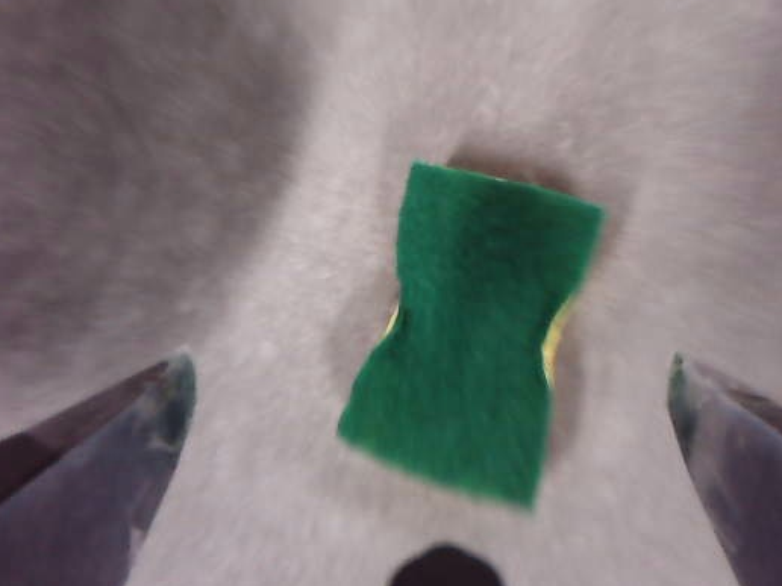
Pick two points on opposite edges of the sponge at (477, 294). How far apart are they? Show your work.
Real span ≈ 10.0 cm
Opposite edges: (431, 480), (506, 180)
Apparent span = √((506 - 431)² + (480 - 180)²) = 309 px
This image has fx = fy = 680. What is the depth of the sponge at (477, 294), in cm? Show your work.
Distance from the camera = focal length · real span / apparent span = 680 · 10.0 / 309 = 22.0 cm
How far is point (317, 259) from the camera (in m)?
0.267
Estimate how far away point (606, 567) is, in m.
0.234
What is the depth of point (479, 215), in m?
0.224
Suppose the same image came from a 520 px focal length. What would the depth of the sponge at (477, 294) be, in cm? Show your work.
Distance from the camera = focal length · real span / apparent span = 520 · 10.0 / 309 = 16.8 cm
